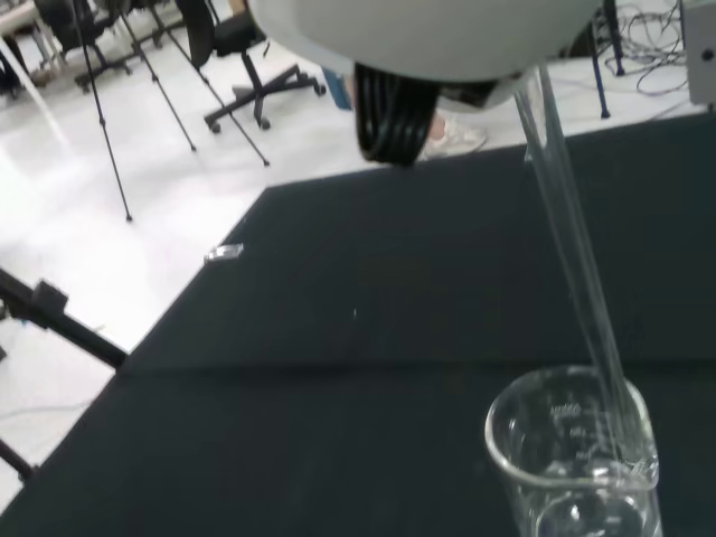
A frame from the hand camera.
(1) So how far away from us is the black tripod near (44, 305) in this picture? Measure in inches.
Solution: 24.4
